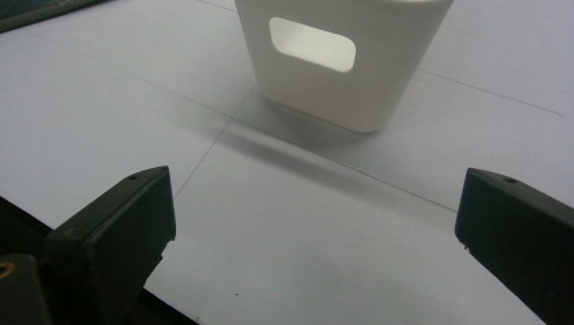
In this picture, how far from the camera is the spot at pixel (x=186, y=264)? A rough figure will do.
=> 6 inches
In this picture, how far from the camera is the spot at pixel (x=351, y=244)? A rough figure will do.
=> 6 inches
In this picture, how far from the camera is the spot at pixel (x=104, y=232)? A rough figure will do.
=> 2 inches
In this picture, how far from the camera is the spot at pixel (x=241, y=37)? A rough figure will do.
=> 9 inches
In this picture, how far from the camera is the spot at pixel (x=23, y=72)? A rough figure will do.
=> 9 inches
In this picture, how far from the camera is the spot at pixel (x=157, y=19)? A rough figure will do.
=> 10 inches
